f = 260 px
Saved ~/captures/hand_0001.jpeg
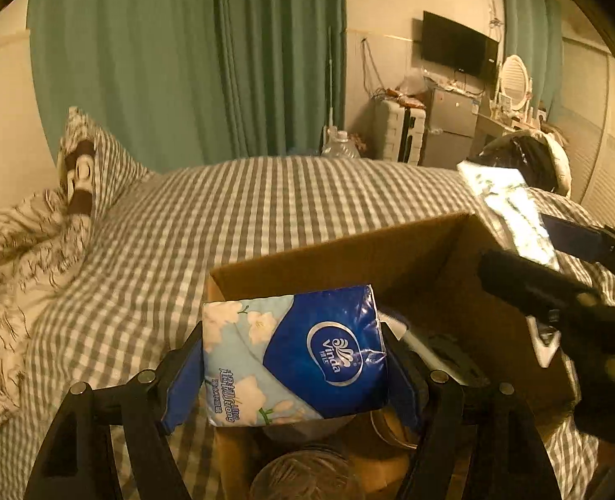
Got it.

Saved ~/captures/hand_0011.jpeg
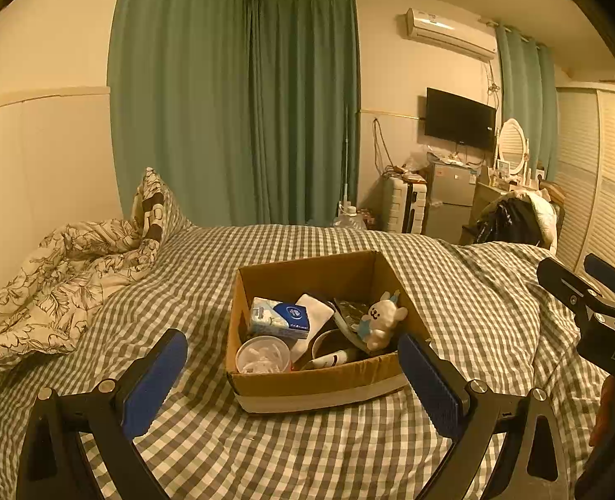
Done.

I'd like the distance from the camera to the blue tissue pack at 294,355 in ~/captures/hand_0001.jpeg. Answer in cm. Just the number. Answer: 8.8
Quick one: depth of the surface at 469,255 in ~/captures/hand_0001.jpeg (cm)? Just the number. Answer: 19.8
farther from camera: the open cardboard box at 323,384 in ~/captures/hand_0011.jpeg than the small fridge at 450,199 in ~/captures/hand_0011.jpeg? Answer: no
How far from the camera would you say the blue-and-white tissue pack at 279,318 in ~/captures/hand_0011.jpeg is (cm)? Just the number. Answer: 29.7
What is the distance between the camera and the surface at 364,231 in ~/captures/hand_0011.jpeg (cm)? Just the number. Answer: 68.6
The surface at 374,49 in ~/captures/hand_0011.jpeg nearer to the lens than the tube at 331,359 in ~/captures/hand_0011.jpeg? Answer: no
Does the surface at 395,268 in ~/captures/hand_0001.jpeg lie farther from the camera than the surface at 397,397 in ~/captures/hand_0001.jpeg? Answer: yes
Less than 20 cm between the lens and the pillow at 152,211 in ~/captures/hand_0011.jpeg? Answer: no
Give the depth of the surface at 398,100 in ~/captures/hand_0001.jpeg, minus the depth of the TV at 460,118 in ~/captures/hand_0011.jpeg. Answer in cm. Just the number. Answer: -31.9
